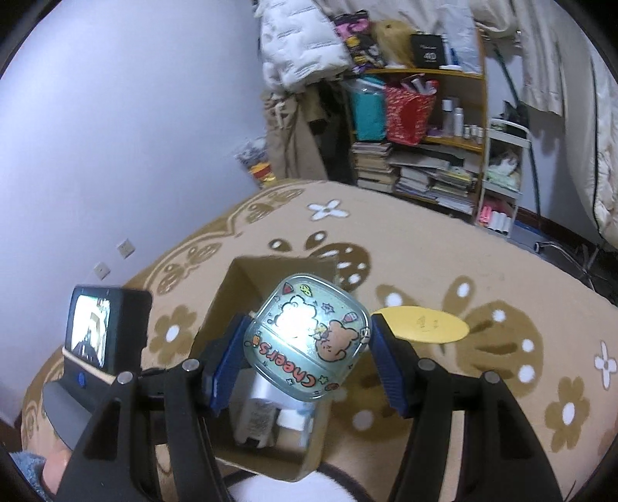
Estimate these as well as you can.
What's the distance to the spot at pixel (139,137) from the camera position? (Unit: centimeters)

90.2 centimetres.

How far away does the yellow disc seen at (425,324) sit from the point where this was shot? (Unit: centimeters)

The yellow disc seen at (425,324) sits about 29.6 centimetres away.

How far is the spot at pixel (393,202) located from the box seen at (232,285)? (Unit: centimeters)

Best guess: 41.8 centimetres.

Which lies at the greater depth: the pale green cartoon tin seen at (309,340) or the box seen at (232,285)?

The box is farther.

How far is the yellow disc seen at (425,324) away from the pale green cartoon tin seen at (309,340)? (Unit: centimeters)

About 26.5 centimetres apart.

How far is the spot at pixel (499,245) from where the picture was taken? (Unit: centimeters)

It's 36.9 centimetres away.

